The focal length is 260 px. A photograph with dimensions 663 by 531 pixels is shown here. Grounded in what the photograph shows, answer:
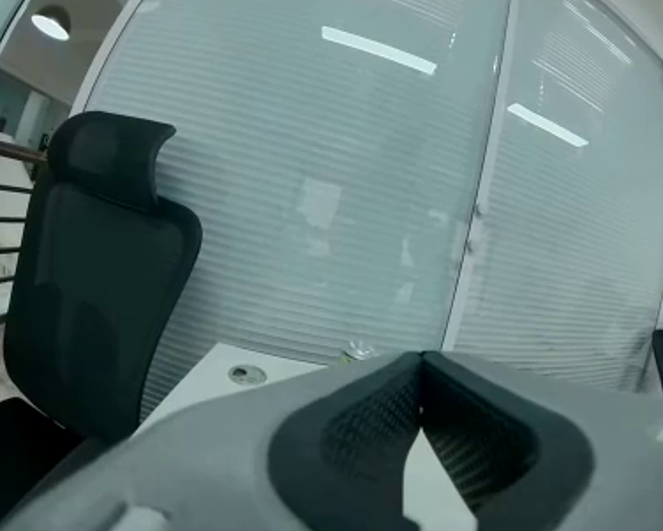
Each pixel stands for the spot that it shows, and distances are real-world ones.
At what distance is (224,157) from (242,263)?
0.237 metres

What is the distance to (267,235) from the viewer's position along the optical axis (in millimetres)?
608

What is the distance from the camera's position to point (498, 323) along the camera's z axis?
2.026ft

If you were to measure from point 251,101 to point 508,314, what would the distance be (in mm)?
848

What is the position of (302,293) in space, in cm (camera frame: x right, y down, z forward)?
(-6.6, 6.3, 62.4)

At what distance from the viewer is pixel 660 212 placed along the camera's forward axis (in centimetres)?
54.0

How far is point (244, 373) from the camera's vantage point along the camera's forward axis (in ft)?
1.634

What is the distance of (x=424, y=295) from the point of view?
61.4cm

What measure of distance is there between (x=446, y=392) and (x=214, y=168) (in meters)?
0.646

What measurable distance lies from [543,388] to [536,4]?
1184 mm

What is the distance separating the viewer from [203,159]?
1.937 ft

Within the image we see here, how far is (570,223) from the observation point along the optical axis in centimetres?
56.9

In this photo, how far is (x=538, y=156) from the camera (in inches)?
21.50

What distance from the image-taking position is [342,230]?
1.968ft

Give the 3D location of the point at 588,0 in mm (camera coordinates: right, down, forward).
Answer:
(981, -1131, 420)

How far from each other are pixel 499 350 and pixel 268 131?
2.667 feet

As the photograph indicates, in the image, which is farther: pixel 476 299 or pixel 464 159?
pixel 476 299

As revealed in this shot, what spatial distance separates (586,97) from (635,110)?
0.363 meters

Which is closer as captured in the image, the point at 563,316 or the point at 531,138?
the point at 531,138

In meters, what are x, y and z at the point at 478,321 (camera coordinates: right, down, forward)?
(0.369, 0.159, 0.617)

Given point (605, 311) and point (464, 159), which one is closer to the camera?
point (464, 159)
